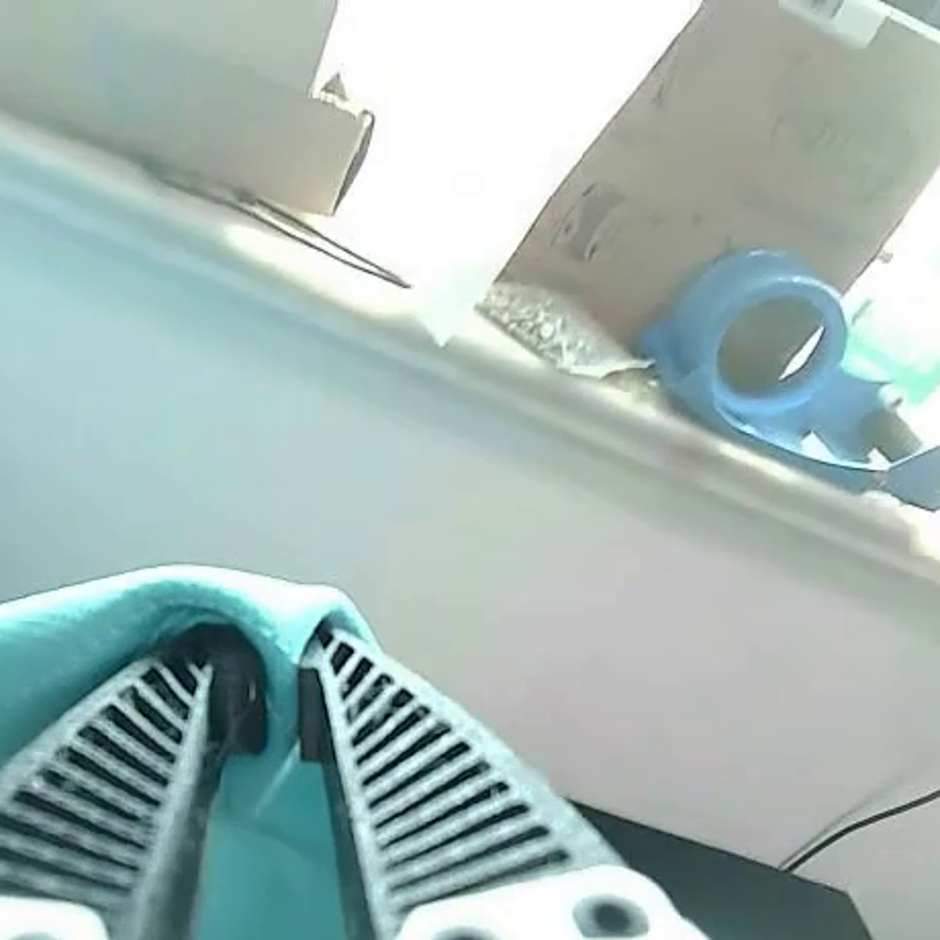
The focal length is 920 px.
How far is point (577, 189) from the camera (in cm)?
51.9
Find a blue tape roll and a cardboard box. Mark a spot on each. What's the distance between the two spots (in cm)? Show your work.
Blue tape roll: at (750, 368), depth ≈ 54.6 cm
Cardboard box: at (812, 154), depth ≈ 49.5 cm
Difference in the image plane ≈ 10.8 cm
Depth difference = 54.6 - 49.5 = 5.1 cm
Straight-line distance = √(difference in the image plane² + depth difference²) = √(10.8² + 5.1²) = 11.9 cm
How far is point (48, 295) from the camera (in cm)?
45.7
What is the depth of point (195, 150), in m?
0.445
